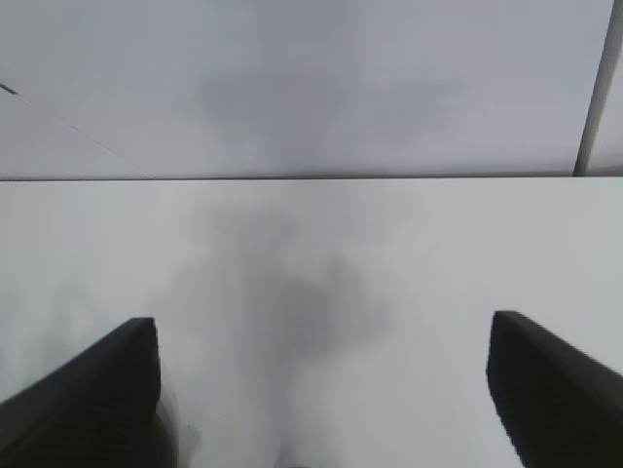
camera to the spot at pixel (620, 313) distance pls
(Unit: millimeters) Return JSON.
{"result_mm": 338}

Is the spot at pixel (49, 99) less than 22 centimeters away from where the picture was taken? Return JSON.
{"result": false}

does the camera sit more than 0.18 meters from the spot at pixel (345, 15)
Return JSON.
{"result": true}

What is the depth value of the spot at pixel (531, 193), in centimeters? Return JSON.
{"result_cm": 38.8}

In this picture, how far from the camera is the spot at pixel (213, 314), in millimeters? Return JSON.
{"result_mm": 436}

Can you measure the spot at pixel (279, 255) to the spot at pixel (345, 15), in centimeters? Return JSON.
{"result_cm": 21.7}

